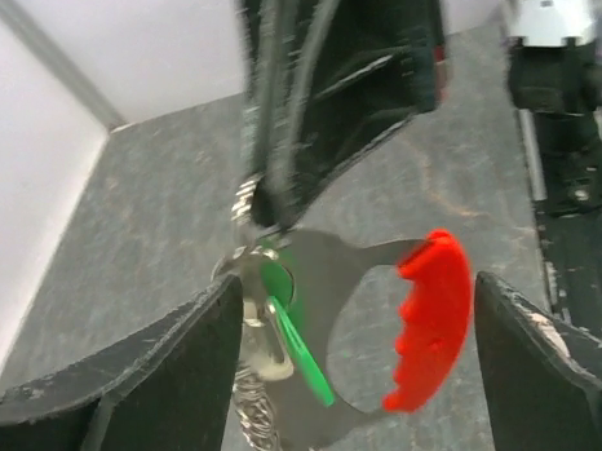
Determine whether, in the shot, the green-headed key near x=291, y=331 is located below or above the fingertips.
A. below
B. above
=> A
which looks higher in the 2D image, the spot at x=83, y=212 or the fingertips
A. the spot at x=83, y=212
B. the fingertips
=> A
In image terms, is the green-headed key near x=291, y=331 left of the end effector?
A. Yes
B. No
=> A
